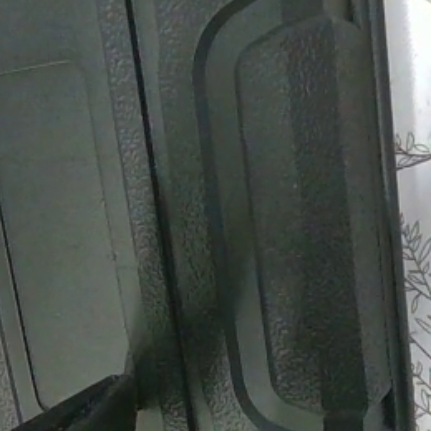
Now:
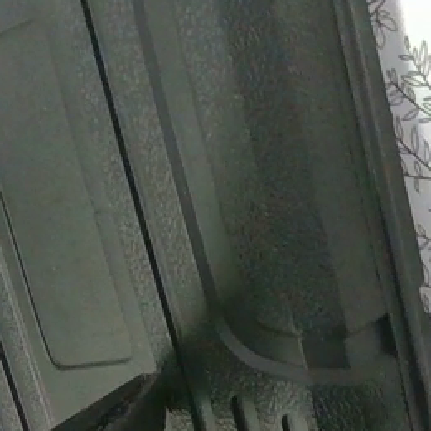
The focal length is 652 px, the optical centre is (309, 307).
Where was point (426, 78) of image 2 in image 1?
[414, 254]
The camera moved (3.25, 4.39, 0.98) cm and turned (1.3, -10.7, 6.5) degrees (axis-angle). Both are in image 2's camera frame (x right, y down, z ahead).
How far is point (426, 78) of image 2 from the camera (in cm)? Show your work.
Match in image 1: (414, 254)
Lens distortion: small
Without the rotation = (414, 254) rotated by (-1.3, 10.7, -6.5) degrees = (537, 247)
Disparity in y = 247 - 78 = 169 px
Pixels from centre = 247 - 307 = -60 px
Depth = (focal length * move down - pixels from centre * move ahead) / disparity = (652 * 4.39 - (-60) * 0.98) / 169 = (2862.28 - (-58.8)) / 169 = 2921.08 / 169 = 17.3 cm
